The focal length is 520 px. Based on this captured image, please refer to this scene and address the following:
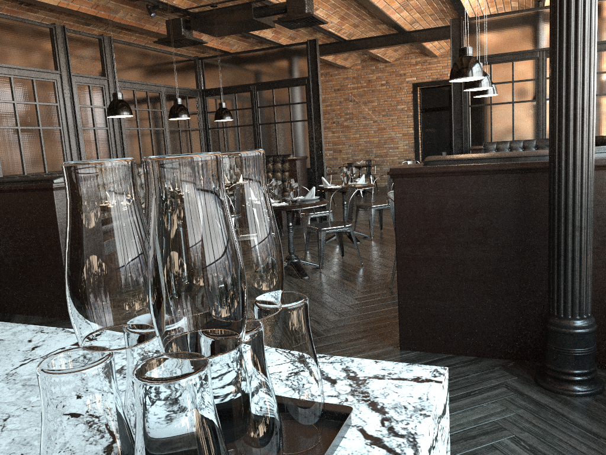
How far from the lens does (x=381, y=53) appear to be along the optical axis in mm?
13483

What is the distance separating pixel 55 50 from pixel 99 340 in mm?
7298

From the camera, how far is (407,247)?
10.5ft

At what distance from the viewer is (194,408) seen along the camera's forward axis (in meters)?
0.51

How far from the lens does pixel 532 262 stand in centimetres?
295

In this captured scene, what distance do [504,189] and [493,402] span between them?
1148 mm

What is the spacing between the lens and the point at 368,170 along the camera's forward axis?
1427cm

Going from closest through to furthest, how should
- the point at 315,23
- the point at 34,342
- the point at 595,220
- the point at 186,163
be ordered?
the point at 186,163, the point at 34,342, the point at 595,220, the point at 315,23

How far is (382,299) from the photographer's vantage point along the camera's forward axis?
4.44m

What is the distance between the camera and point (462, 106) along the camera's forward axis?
8.13 m

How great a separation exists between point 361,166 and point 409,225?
10.0 meters

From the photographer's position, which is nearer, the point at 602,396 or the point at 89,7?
the point at 602,396

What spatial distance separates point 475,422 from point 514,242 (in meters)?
1.05

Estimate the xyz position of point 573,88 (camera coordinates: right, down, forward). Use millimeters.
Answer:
(1268, -650, 2457)

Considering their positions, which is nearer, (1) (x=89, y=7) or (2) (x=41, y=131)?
(2) (x=41, y=131)

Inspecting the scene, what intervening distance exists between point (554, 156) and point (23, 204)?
4060 millimetres

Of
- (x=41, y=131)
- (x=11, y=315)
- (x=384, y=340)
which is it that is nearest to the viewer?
(x=384, y=340)

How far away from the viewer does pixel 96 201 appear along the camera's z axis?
56cm

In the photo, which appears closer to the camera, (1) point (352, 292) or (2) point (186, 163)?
(2) point (186, 163)

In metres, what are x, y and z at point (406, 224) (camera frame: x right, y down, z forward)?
(0.63, -0.02, 3.19)

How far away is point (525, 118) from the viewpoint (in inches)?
309

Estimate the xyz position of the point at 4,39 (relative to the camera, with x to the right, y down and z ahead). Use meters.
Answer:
(-3.50, -2.20, 6.15)

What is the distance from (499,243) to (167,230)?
2.78 meters
